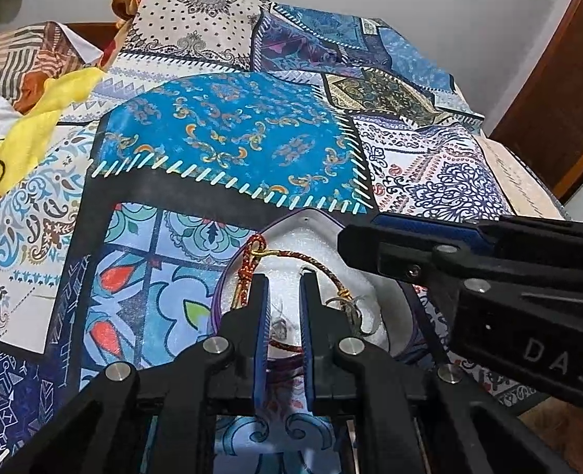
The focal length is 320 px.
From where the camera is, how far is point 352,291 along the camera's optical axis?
0.168 m

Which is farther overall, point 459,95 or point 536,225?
point 459,95

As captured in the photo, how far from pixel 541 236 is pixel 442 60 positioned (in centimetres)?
189.9

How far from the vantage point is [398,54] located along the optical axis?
2.175 ft

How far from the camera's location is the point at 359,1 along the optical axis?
3.863 feet

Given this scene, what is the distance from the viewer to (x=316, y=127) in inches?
11.43

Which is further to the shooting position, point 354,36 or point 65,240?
point 354,36

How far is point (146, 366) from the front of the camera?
0.444 feet

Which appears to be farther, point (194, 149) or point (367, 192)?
point (367, 192)

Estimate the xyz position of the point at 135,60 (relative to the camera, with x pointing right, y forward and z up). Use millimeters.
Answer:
(-243, 397, 267)

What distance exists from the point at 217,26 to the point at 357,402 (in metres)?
0.541

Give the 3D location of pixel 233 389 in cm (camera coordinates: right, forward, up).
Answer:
(-1.4, 7.1, -3.7)

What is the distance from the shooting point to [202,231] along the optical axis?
0.185 meters

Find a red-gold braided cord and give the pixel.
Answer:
(282,256)

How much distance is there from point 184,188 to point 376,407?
0.171m

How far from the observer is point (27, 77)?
0.492m

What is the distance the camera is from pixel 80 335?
0.426ft

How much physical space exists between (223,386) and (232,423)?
0.075 metres
